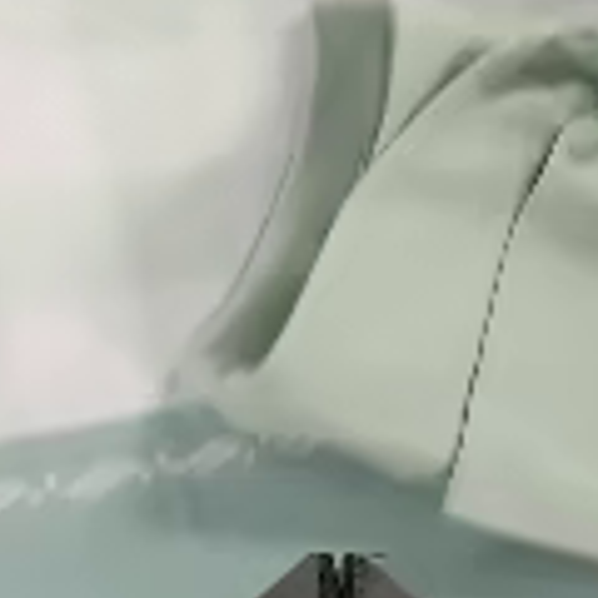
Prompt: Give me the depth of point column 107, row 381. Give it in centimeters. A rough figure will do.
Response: About 38 cm.

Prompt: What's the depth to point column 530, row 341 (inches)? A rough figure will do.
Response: About 17 in.

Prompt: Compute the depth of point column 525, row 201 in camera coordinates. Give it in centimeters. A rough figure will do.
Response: About 43 cm.

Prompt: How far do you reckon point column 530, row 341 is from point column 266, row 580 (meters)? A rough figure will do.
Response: About 0.13 m.

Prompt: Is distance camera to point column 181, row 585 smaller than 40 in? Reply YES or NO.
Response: YES.

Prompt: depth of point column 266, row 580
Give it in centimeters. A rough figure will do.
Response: About 39 cm.

